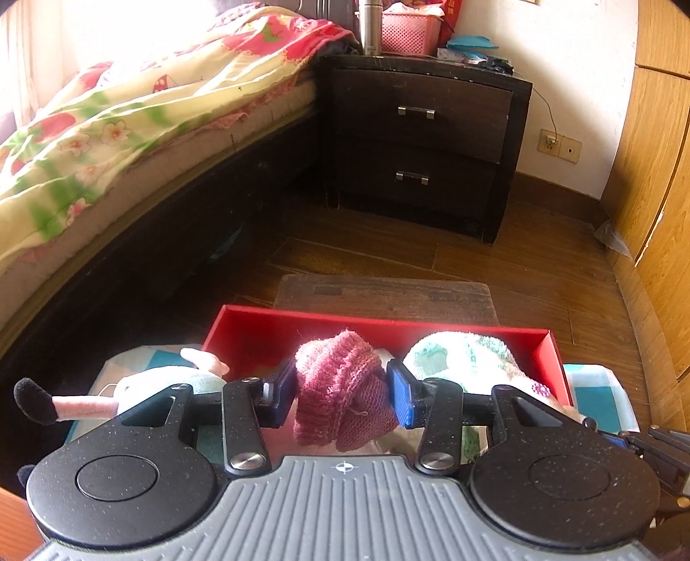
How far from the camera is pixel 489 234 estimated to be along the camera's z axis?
2.768ft

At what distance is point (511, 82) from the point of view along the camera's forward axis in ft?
1.793

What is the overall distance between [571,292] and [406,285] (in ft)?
2.093

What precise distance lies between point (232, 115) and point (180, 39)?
29.31 inches

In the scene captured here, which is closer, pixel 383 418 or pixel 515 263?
pixel 383 418

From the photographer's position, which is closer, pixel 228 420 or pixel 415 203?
pixel 228 420

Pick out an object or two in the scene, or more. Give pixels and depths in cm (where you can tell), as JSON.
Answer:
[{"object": "open red box", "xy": [258, 327], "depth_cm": 26.3}, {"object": "pink knitted hat", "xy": [340, 388], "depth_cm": 11.9}, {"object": "dark wooden stool", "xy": [383, 297], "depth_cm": 38.0}, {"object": "floral quilt", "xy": [129, 129], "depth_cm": 35.4}, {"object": "wooden wardrobe", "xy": [655, 172]}, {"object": "dark nightstand", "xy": [423, 143], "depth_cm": 74.0}]

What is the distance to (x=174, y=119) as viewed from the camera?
400 millimetres

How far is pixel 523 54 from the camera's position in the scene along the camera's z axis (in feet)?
2.368

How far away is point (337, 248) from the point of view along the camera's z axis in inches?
33.65

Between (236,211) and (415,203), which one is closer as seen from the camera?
(236,211)

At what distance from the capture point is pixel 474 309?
361mm

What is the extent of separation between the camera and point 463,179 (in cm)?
76.6

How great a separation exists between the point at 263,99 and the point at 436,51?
1.877 feet

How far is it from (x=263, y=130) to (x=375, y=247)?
1.384 ft

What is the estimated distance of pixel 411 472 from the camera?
0.187 ft

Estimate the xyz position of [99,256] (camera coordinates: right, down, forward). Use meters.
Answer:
(-0.332, -0.049, 0.343)

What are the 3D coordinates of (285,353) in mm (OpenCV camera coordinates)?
(-52, 54, 278)
